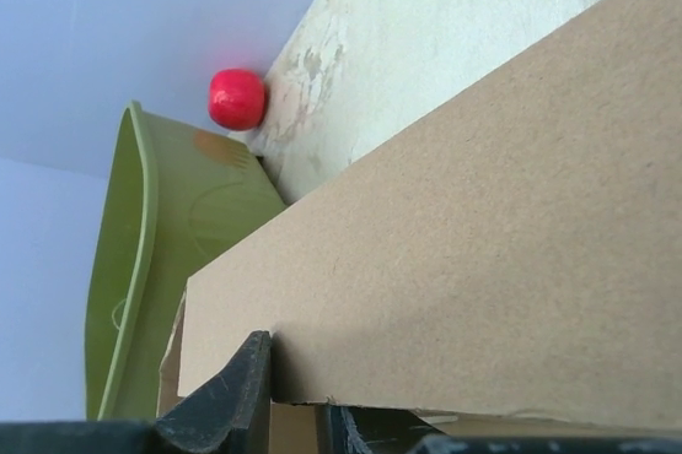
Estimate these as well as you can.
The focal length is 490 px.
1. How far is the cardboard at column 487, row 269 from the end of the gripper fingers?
7.9cm
